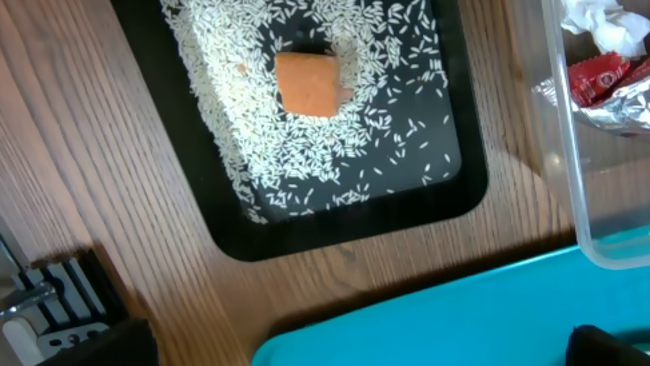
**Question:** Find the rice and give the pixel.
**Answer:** column 333, row 147

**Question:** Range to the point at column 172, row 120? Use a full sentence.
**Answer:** Relative to the camera, the point at column 172, row 120 sits at a depth of 28.4 centimetres.

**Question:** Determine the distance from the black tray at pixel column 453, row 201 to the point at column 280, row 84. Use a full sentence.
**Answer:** The distance of the black tray at pixel column 453, row 201 from the point at column 280, row 84 is about 13.7 centimetres.

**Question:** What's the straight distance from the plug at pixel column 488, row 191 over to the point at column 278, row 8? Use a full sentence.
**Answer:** There isn't a plug in this view.

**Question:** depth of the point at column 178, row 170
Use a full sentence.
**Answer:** The distance between the lens and the point at column 178, row 170 is 33.1 centimetres.

